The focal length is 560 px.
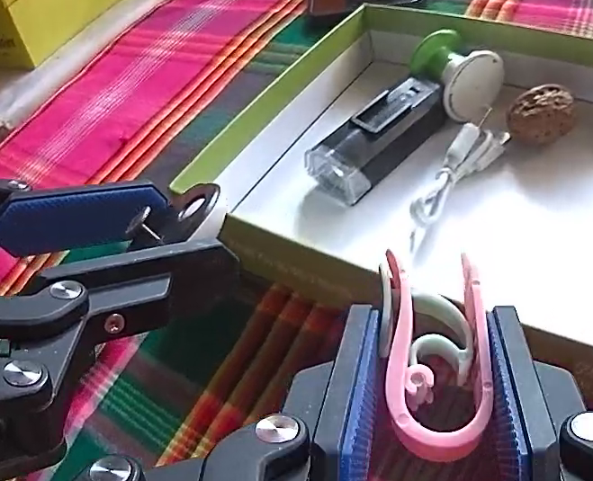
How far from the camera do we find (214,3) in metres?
0.41

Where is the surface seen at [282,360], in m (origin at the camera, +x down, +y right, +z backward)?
(0.042, -0.006, -0.191)

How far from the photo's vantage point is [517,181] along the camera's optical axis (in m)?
0.21

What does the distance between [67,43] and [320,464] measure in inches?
18.70

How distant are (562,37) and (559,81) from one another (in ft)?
0.08

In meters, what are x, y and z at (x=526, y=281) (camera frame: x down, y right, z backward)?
(0.015, 0.079, -0.179)

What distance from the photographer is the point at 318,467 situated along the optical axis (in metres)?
0.08

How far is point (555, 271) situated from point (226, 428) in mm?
126

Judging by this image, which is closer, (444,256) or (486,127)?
(444,256)

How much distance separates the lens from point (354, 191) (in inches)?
8.57

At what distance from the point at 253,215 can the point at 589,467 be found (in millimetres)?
185

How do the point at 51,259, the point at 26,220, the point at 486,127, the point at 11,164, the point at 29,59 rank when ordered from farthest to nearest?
the point at 29,59, the point at 11,164, the point at 51,259, the point at 486,127, the point at 26,220

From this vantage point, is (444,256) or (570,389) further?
(444,256)

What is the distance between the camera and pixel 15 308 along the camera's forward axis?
100mm

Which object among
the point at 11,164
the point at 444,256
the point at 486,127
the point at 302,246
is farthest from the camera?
the point at 11,164

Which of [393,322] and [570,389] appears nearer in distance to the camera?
[570,389]

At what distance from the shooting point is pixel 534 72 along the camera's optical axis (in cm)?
23.2

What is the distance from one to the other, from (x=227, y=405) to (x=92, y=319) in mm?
85

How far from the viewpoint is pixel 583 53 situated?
0.688ft

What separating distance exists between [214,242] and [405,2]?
0.24 meters

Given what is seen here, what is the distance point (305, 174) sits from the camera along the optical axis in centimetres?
24.4

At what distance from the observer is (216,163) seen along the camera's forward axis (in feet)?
0.73

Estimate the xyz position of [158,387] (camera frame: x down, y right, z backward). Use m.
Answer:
(0.055, -0.053, -0.197)
